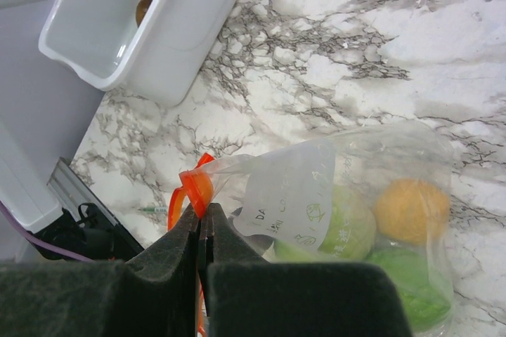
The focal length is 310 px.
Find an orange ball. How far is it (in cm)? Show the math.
Location: (412, 208)
Edges: (377, 201), (447, 219)
Size in the image = √((447 - 377)² + (219 - 201)²) = 72 px
Real size ≈ 6.7 cm
Distance from the camera = focal length · real size / size in the image = 310 · 6.7 / 72 = 28.8 cm
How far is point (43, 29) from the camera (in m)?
0.569
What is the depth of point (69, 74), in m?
0.648
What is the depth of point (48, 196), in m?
0.426
